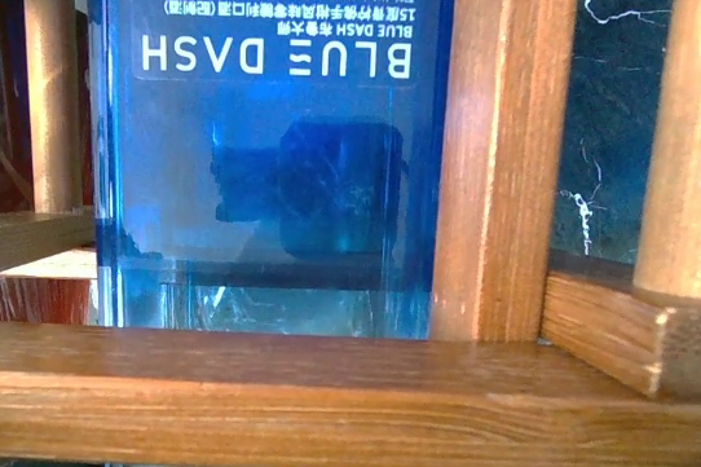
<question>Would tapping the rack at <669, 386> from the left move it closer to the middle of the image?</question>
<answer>no</answer>
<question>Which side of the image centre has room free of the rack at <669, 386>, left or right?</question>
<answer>left</answer>
